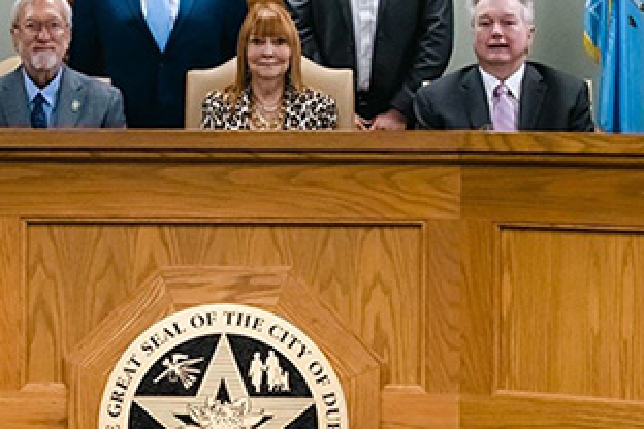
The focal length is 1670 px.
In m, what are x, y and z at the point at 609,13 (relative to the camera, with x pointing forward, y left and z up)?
(5.81, -1.00, 0.70)

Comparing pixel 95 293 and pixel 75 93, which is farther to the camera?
pixel 75 93

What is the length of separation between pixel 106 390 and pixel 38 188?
0.40m

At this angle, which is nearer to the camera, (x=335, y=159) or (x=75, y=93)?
(x=335, y=159)

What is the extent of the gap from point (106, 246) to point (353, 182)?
48cm

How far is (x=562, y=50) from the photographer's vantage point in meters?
6.33

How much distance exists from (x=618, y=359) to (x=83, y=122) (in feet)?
5.54

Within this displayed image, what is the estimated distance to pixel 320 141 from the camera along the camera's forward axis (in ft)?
10.2

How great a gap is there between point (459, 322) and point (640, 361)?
1.11ft

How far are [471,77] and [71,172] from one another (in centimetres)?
130

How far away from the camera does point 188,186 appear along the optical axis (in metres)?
3.12

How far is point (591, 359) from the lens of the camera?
3.07 metres

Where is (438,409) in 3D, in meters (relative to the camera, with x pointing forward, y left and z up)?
(3.12, -0.22, -0.36)

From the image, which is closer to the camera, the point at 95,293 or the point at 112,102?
the point at 95,293

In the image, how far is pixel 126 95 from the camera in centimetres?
484

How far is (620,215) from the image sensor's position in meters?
3.04

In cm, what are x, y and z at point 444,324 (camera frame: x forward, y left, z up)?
(312, -23, -21)

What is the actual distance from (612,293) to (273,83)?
1.44 meters

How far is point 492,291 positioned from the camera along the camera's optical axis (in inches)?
123

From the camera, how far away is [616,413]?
305 cm

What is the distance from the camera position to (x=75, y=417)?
121 inches
